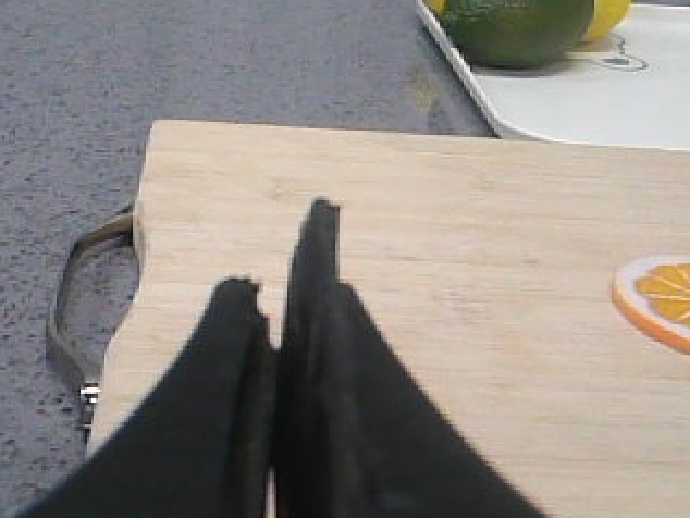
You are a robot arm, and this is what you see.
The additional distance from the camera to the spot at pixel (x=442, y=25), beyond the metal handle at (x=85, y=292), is 24 cm.
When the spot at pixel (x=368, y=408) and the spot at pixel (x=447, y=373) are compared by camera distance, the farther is the spot at pixel (x=447, y=373).
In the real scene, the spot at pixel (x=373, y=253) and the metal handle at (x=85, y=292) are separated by 9 cm, point to point.
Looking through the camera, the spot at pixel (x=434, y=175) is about 39 cm away.
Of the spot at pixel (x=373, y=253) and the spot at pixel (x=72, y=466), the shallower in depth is the spot at pixel (x=72, y=466).
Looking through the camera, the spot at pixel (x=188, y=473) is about 8 cm away.
